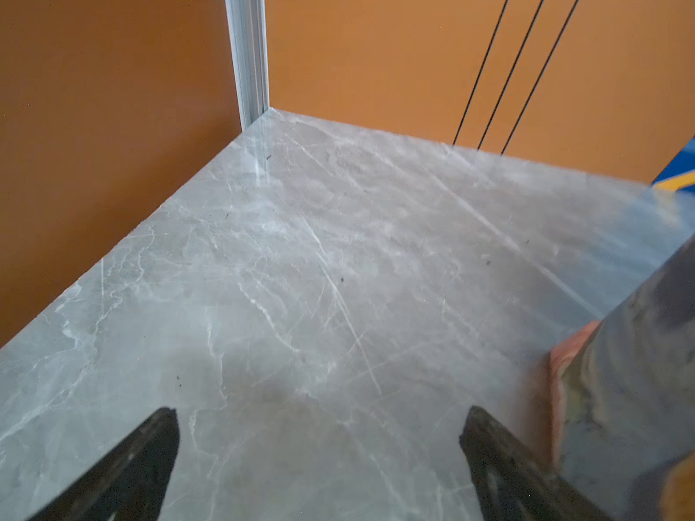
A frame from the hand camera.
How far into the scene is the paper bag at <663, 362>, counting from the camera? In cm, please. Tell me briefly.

The range from the camera to the paper bag at <663, 362> is 13.1 centimetres.

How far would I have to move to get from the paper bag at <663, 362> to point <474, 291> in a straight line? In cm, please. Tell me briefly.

The actual distance between the paper bag at <663, 362> and point <474, 291> is close to 16.2 centimetres.

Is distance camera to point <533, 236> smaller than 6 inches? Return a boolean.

False

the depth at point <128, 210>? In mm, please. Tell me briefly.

Measured from the camera, point <128, 210> is 314 millimetres away.

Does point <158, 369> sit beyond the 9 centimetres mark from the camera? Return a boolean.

True

